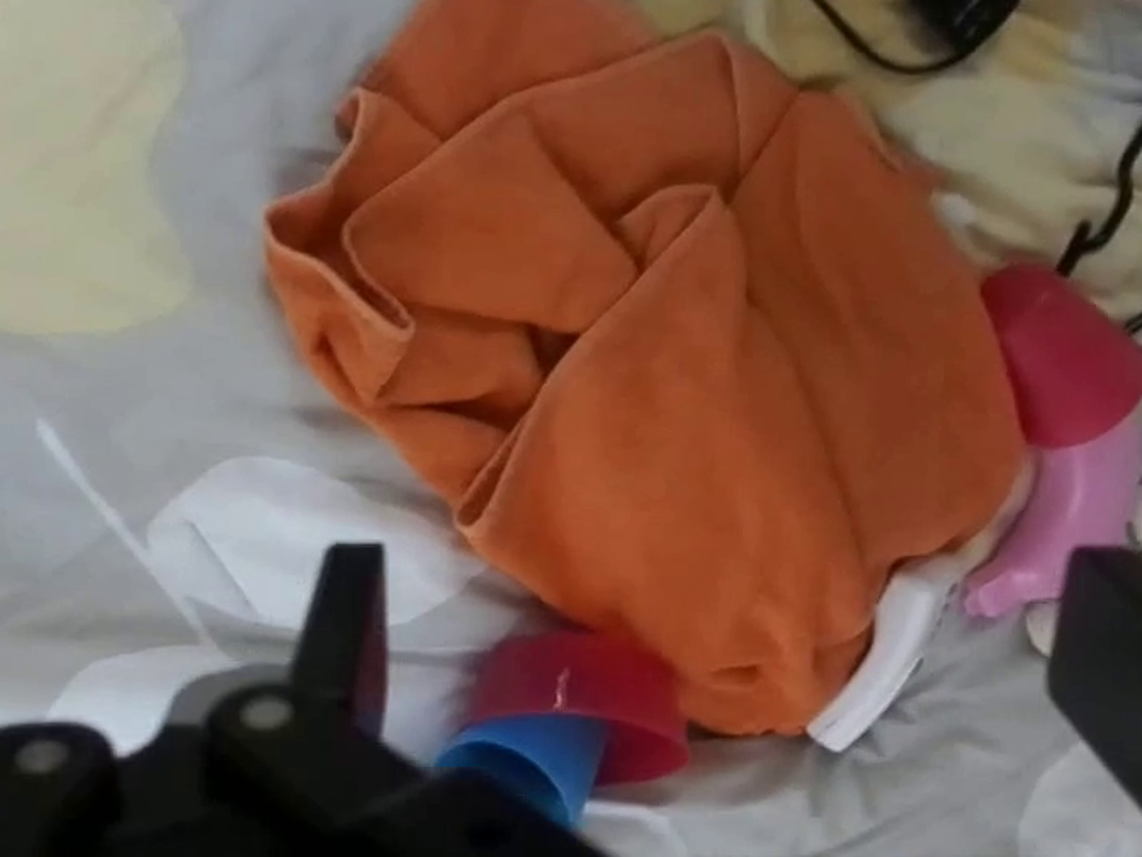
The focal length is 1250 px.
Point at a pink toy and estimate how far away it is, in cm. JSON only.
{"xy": [1078, 366], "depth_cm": 59.8}
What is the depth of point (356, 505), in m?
0.607
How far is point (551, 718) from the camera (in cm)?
56.6
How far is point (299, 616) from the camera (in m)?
0.612
